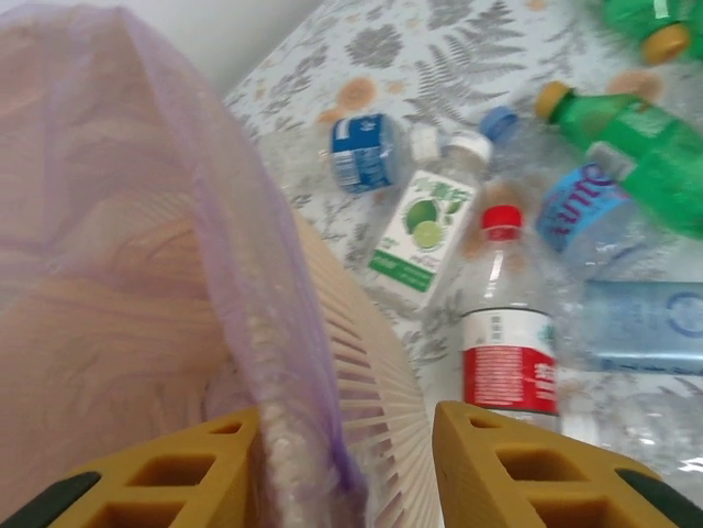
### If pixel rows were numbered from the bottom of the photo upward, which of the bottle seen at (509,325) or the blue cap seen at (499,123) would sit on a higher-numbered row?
the blue cap

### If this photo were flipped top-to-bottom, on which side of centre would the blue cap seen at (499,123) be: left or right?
right

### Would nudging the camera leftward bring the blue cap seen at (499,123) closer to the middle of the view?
no

